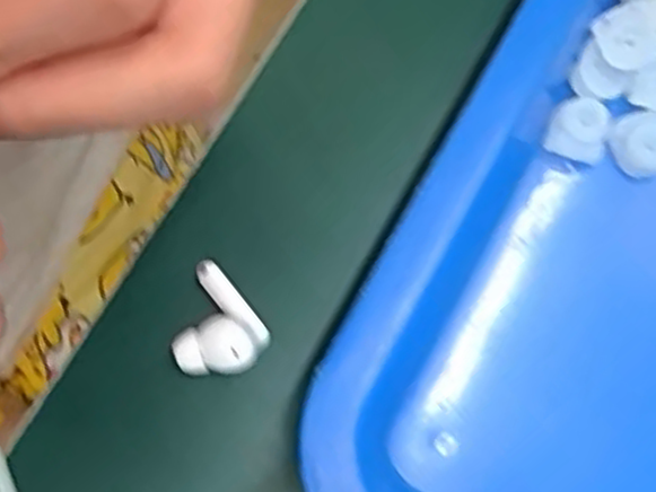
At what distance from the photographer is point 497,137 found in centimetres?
23.1

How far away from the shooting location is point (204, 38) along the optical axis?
140 mm

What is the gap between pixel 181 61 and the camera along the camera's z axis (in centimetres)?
13.8

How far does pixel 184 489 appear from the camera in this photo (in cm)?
22.3

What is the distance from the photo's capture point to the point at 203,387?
0.228 metres

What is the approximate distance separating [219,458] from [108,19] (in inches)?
5.42

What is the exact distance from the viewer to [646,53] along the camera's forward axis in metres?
0.241

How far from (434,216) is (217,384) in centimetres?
7.7

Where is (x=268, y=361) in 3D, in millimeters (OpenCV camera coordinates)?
(-17, 32, 226)

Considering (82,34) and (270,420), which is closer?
(82,34)

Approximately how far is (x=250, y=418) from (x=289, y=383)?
15 millimetres

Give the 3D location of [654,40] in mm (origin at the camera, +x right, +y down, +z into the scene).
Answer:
(96, -61, 241)

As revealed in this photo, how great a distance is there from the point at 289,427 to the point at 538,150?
0.109 m

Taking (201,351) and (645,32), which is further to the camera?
(645,32)

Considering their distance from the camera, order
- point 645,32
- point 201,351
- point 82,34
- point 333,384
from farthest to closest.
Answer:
point 645,32, point 201,351, point 333,384, point 82,34

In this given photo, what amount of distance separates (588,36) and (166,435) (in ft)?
0.559

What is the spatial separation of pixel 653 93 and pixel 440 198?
8.0cm

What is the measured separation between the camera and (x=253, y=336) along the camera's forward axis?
21.8cm

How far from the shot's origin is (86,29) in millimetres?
124

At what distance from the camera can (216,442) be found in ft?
0.739

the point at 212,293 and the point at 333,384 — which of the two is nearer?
the point at 333,384

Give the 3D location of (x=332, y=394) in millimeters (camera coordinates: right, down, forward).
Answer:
(1, 36, 195)

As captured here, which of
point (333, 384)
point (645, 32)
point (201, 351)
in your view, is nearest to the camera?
point (333, 384)
